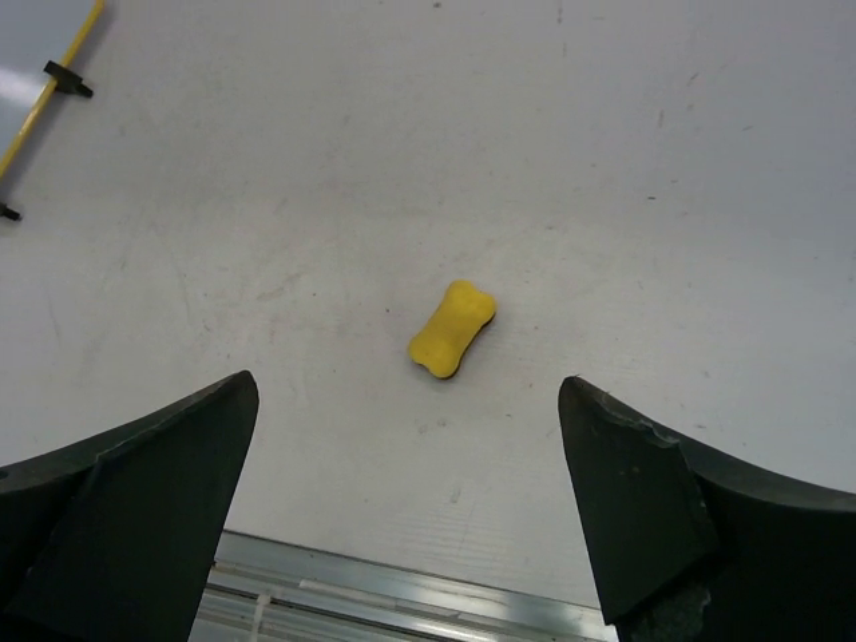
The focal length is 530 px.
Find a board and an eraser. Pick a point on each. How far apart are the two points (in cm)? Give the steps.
Board: pixel (30, 54), depth ≈ 50.4 cm
Eraser: pixel (452, 329), depth ≈ 38.6 cm
Difference in the image plane ≈ 48.5 cm
Depth difference = 50.4 - 38.6 = 11.8 cm
Total distance = √(difference in the image plane² + depth difference²) = √(48.5² + 11.8²) = 49.9 cm
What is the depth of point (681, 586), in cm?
7.9
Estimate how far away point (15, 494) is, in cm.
6.5
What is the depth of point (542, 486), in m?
0.373
